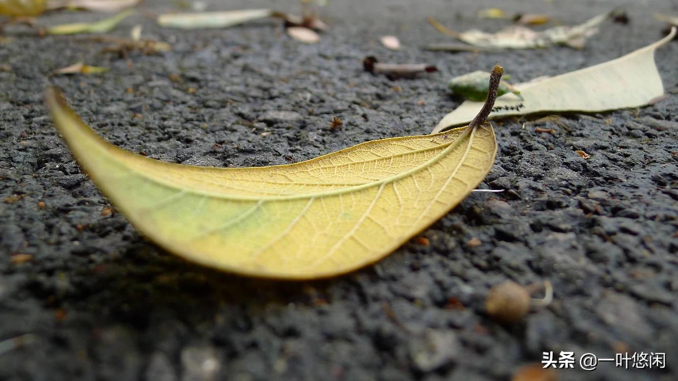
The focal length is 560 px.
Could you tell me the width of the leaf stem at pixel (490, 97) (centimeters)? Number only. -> 0.2
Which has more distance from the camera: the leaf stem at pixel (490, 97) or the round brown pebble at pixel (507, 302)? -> leaf stem
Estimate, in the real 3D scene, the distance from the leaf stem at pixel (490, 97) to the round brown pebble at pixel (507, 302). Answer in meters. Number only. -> 0.045
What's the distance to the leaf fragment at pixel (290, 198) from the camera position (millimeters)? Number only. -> 94
